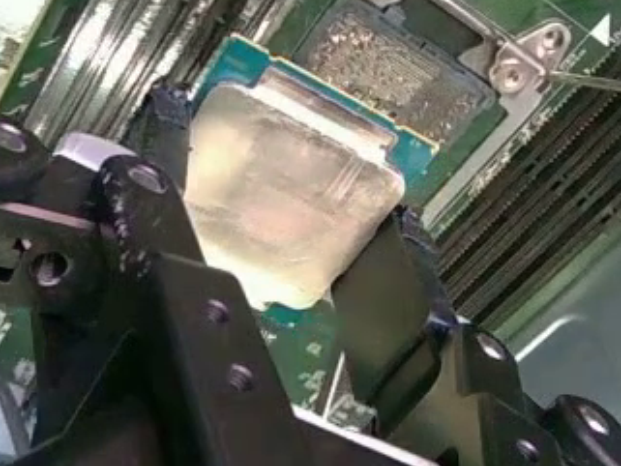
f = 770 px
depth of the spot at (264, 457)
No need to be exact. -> about 7cm
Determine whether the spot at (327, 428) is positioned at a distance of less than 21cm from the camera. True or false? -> true
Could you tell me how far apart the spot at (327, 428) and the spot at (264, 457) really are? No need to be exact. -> about 2cm
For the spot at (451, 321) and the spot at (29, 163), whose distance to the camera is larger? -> the spot at (451, 321)
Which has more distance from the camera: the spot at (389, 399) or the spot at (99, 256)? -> the spot at (389, 399)
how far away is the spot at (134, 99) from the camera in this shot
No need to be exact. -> about 20cm
